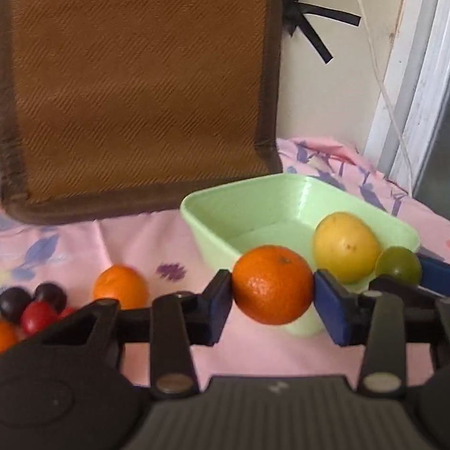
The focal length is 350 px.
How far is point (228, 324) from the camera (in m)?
0.24
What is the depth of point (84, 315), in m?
0.08
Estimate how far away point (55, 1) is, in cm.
28.2
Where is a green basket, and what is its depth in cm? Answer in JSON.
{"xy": [278, 208], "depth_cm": 38.7}
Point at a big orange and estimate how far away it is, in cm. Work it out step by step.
Position in the image: (273, 281)
Endpoints: (272, 245), (272, 324)
Span in pixels = 324 - 245 = 79 px
Physical span: about 3.5 cm
Depth = focal length * physical span / span in pixels = 350 * 3.5 / 79 = 15.5 cm
